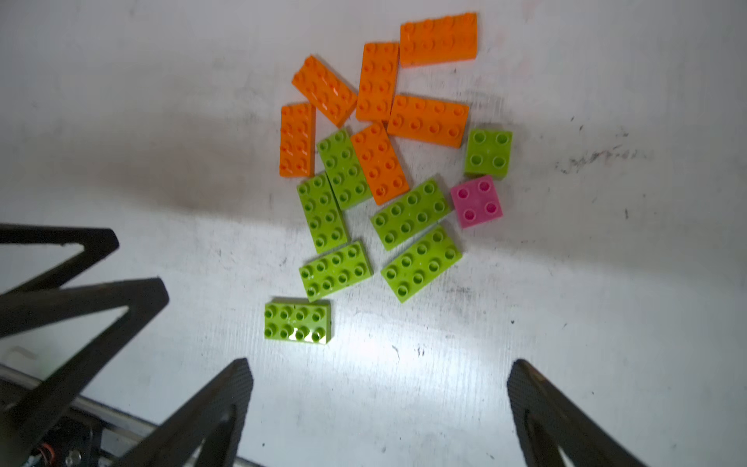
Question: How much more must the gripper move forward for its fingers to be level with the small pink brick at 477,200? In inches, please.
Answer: Something like 5.3 in.

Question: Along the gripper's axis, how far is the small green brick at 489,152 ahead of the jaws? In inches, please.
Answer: 5.9 in forward.

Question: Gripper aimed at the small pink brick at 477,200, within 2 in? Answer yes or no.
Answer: no

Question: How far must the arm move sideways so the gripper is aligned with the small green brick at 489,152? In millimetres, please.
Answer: About 89 mm to the right.

